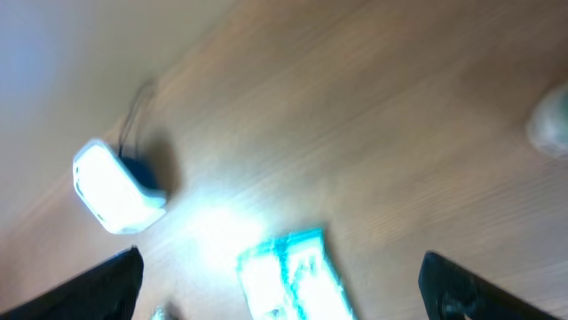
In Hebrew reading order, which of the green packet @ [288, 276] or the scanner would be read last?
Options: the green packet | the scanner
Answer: the scanner
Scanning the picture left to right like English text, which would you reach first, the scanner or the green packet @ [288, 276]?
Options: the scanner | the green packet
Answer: the scanner
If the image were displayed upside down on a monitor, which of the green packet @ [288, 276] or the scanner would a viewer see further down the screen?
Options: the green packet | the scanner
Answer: the scanner
